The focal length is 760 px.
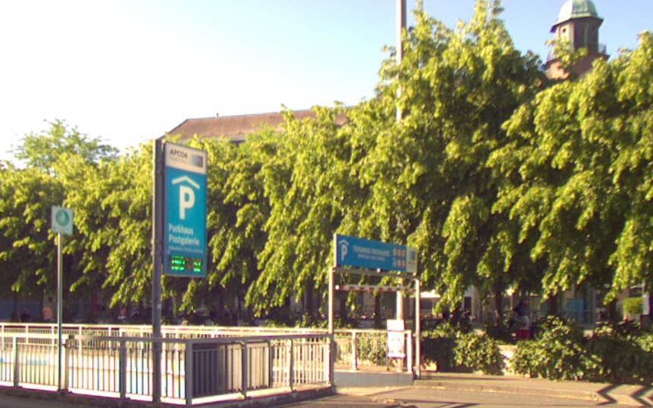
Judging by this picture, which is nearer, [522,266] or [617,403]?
[617,403]

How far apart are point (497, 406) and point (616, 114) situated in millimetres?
6279

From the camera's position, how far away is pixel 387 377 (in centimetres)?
1724

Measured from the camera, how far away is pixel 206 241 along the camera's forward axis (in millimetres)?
12093

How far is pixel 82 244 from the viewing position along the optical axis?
27452mm

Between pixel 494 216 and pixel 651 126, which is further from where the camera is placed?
pixel 494 216

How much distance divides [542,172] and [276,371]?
7.58 metres

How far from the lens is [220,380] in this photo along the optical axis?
1092cm

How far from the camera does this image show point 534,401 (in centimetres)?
1366

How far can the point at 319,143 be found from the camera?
2076cm

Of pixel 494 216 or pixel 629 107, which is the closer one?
pixel 629 107

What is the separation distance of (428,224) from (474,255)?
1.24 meters

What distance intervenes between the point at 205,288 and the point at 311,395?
41.4 ft

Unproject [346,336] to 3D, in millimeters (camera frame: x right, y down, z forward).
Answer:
(549, 3729, 22094)

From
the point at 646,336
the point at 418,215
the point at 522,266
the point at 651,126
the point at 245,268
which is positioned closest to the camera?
the point at 651,126

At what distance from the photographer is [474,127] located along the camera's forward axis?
1849 cm

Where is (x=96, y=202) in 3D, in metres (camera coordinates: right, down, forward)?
(-8.48, -0.13, 27.38)

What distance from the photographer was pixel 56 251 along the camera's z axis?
28.6 meters

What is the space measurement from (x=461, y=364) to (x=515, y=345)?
134cm

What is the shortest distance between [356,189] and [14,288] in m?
17.1

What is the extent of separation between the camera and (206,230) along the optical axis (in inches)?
478

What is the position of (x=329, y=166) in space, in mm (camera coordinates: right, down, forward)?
(24, -972, 21241)

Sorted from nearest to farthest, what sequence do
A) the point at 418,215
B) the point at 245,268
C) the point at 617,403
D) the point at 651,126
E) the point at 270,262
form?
the point at 617,403
the point at 651,126
the point at 418,215
the point at 270,262
the point at 245,268
